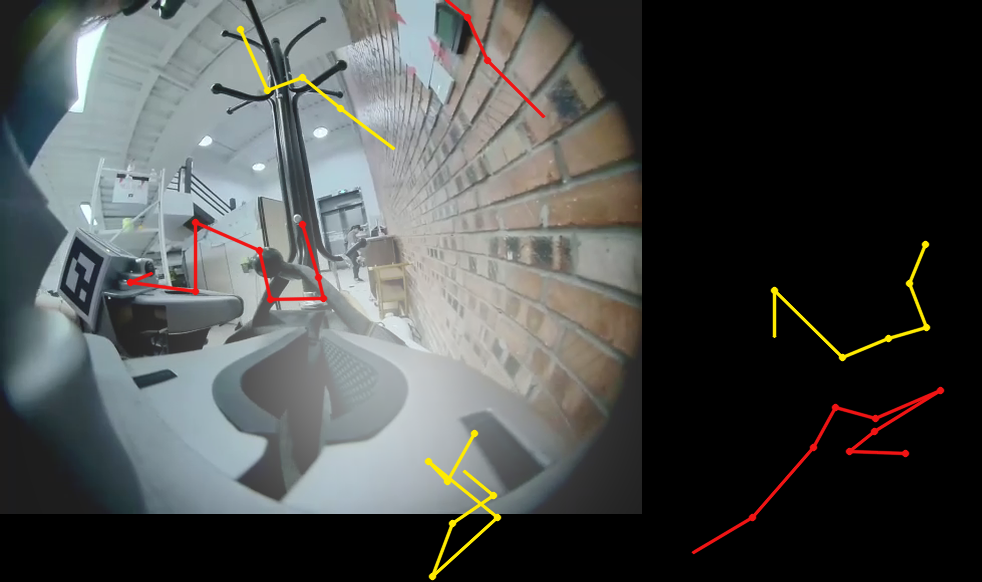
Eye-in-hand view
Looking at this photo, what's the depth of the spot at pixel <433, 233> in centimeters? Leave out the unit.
61.3
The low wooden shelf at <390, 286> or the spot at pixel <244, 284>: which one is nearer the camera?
low wooden shelf at <390, 286>
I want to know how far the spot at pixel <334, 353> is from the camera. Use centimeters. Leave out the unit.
9.0
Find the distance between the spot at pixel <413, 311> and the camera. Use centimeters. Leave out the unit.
122.5
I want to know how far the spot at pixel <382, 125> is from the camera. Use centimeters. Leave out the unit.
95.1
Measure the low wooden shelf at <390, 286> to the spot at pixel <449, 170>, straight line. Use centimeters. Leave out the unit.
135.3
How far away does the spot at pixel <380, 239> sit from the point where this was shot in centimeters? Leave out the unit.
180.9
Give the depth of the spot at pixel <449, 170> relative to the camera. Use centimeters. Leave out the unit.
34.4
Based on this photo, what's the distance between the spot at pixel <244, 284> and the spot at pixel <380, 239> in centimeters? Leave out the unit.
181.3
